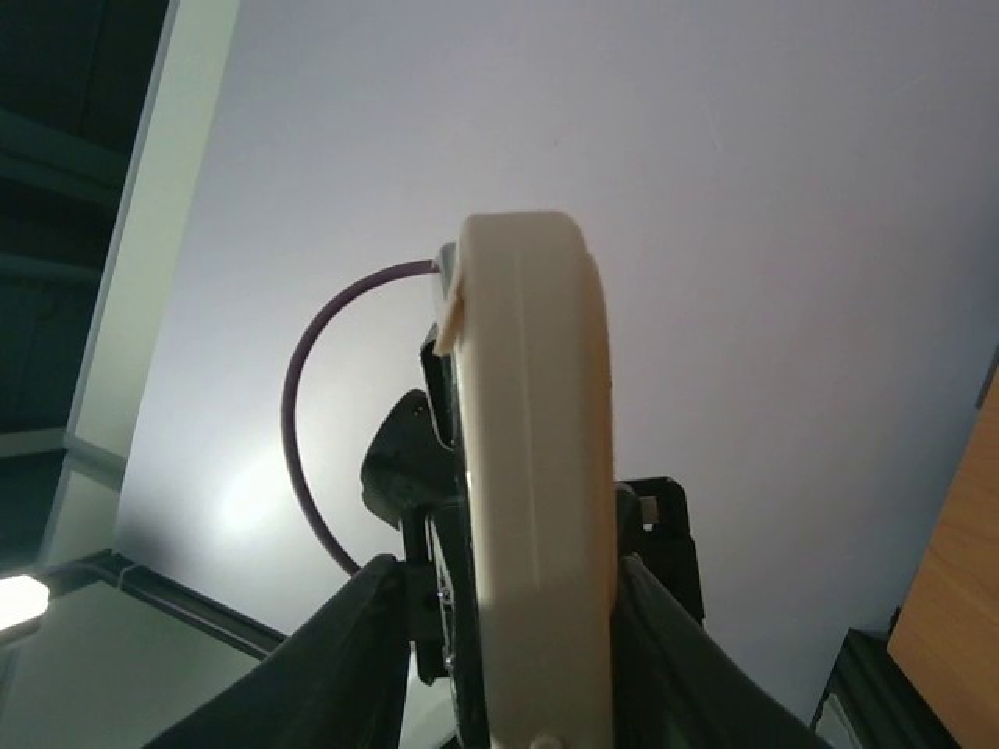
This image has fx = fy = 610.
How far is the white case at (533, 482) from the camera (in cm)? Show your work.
True span ≈ 1.6 cm
Edge pixels: (466, 487), (613, 477)
Span in pixels = √((613 − 466)² + (487 − 477)²) = 147 px
Distance from the camera = focal length × true span ÷ span in pixels = 610 × 1.6 ÷ 147 = 6.6 cm
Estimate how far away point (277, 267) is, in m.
0.79
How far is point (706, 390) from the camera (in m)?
0.65
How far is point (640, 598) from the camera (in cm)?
7.4
